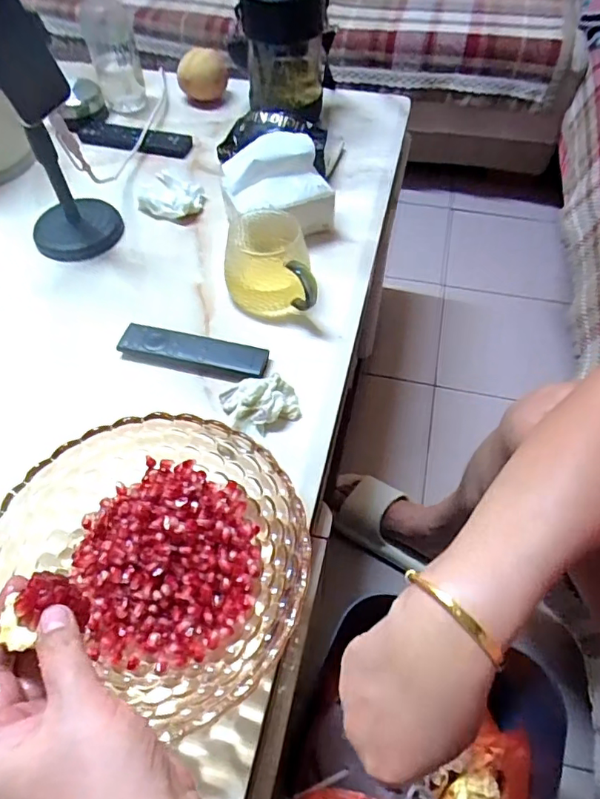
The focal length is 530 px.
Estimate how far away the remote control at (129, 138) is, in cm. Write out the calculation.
Edges: (75, 130), (192, 148)
True size across the view ≈ 17.6 cm
Size in the image = √((192 - 75)² + (148 - 130)²) = 118 px
Distance from the camera = focal length × true size / size in the image = 530 × 17.6 / 118 = 79.1 cm
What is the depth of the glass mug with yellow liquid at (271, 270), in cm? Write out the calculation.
Edges: (271, 210), (271, 318)
True size across the view ≈ 12.2 cm
Size in the image = 318 - 210 = 108 px
Distance from the camera = focal length × true size / size in the image = 530 × 12.2 / 108 = 59.9 cm
